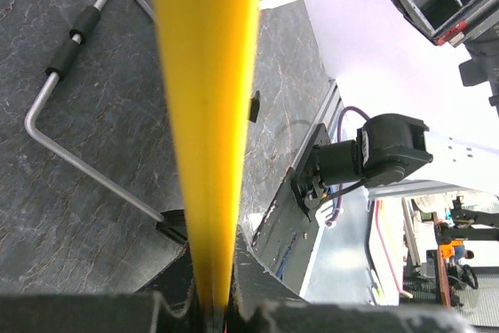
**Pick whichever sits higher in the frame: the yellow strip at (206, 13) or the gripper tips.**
The yellow strip at (206, 13)

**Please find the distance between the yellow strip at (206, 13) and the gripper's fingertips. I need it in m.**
Roughly 0.120 metres

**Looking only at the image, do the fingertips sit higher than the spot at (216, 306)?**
Yes

